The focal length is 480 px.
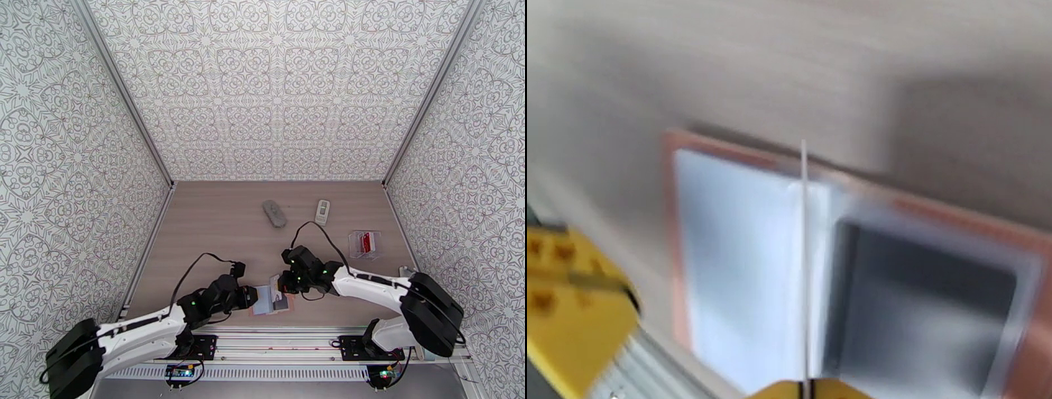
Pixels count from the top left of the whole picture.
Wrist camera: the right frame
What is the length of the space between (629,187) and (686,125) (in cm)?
6.0

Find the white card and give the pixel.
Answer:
(803, 271)

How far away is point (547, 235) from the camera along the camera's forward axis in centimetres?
15.6

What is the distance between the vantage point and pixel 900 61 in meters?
0.118

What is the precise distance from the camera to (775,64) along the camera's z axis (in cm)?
14.5

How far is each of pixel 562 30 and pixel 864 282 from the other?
22.6 cm

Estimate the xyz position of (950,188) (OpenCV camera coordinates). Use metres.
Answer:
(0.042, -0.003, 0.118)

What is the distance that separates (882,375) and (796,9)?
0.115 m

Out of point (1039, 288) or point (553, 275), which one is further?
point (553, 275)

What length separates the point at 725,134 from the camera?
6.63 inches

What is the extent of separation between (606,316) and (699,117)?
0.082 meters

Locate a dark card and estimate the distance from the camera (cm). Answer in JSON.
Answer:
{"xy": [922, 303], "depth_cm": 12.4}

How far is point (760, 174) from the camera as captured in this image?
0.151 metres

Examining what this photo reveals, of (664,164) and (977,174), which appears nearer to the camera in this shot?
(977,174)

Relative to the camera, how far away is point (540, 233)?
6.17 inches

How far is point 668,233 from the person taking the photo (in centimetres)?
20.6

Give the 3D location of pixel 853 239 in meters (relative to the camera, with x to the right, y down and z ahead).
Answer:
(0.018, 0.011, 0.135)

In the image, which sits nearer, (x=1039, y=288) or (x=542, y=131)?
(x=1039, y=288)

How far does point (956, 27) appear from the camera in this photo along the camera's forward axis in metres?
0.105
